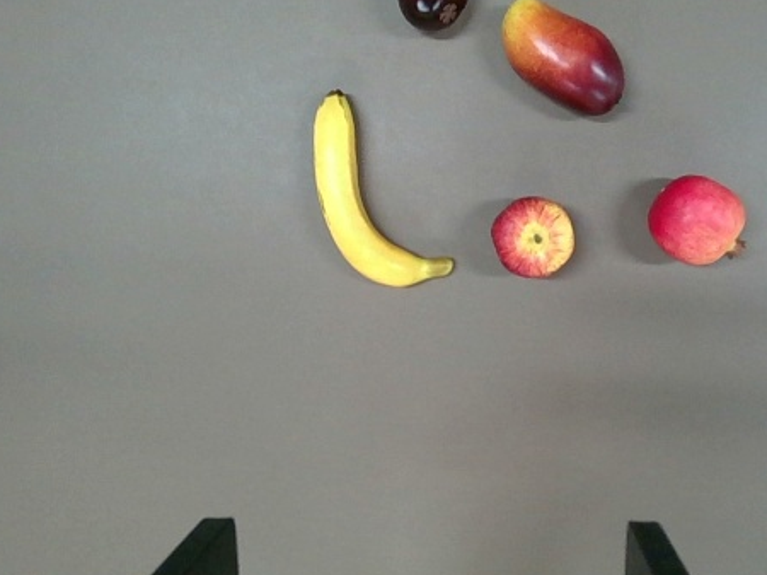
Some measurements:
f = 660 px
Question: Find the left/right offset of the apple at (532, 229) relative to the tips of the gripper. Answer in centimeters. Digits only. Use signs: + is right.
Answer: 6.1

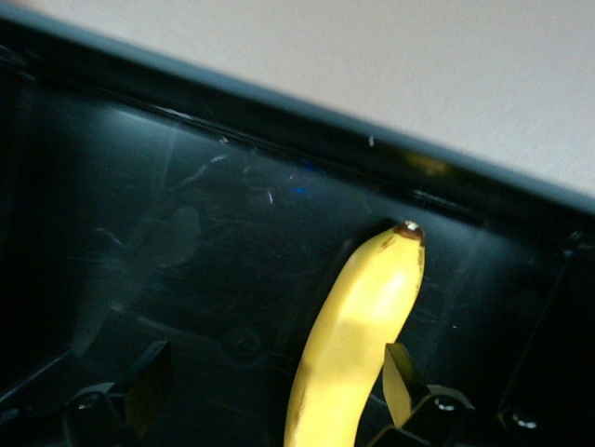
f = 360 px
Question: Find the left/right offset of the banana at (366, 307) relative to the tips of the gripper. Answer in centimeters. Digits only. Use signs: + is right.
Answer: 3.8

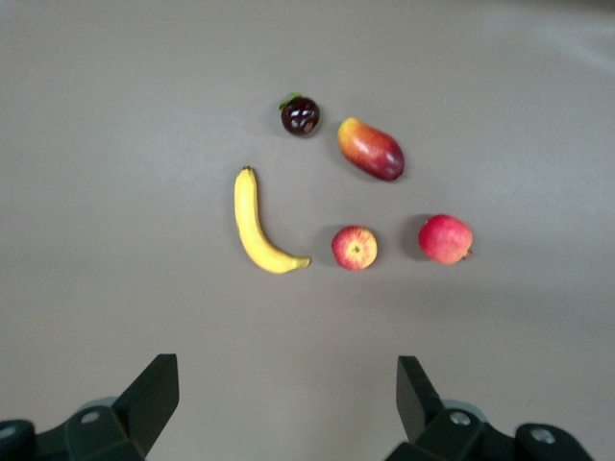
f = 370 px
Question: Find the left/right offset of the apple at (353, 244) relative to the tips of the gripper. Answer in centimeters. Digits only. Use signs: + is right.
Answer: 7.5

